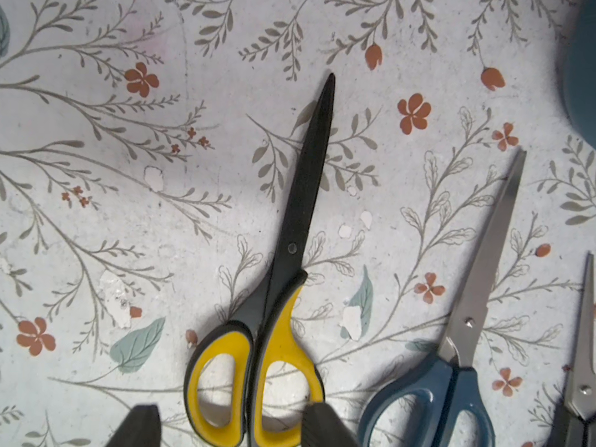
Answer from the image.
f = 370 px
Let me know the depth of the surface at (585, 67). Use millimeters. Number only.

160

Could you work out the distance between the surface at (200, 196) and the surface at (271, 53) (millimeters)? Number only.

66

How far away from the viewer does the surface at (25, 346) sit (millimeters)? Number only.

160

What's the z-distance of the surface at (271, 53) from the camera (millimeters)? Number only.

160

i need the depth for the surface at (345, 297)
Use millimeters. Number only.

179

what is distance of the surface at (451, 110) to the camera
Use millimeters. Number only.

174

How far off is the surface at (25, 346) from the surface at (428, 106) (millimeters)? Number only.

211

